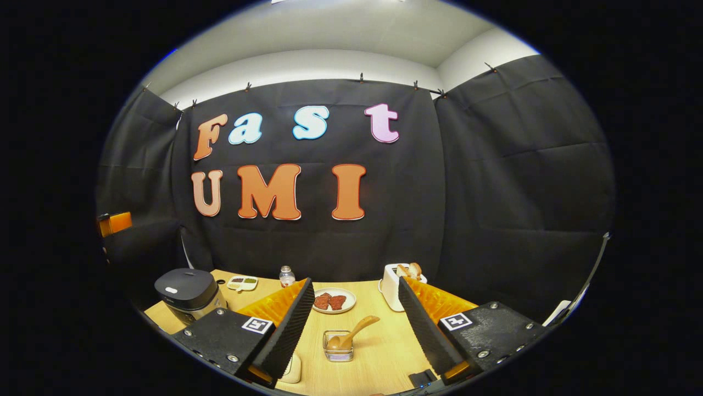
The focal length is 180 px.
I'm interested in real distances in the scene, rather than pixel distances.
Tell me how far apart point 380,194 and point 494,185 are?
0.578m

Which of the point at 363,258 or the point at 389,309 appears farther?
the point at 363,258

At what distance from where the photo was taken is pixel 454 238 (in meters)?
0.817

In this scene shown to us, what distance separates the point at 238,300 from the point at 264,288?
170mm

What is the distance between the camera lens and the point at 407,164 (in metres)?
0.892

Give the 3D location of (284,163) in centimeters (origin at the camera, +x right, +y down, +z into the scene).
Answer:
(-35.2, -22.8, 82.9)

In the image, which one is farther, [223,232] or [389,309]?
[223,232]

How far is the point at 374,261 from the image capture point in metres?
0.898

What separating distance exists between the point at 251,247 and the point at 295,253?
26.7 cm

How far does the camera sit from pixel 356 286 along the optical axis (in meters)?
0.766

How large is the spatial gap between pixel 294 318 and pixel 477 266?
88.7cm

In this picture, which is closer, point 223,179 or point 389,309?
point 389,309

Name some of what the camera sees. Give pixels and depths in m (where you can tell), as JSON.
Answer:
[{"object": "small wire chopstick holder", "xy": [338, 354]}, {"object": "rice cooker", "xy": [187, 291]}, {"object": "white toaster", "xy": [392, 283], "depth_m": 0.552}, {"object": "small bottle", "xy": [285, 276], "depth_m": 0.604}, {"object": "two-part dish", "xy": [241, 283], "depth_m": 0.669}, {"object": "wooden spoon", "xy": [351, 334], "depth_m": 0.311}]

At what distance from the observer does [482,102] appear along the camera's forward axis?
570mm

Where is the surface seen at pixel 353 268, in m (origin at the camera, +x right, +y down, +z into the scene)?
(0.004, 0.403, 0.889)

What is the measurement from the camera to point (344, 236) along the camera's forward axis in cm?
87.9

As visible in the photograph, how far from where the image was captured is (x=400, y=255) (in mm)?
907

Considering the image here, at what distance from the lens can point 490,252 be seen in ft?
1.910
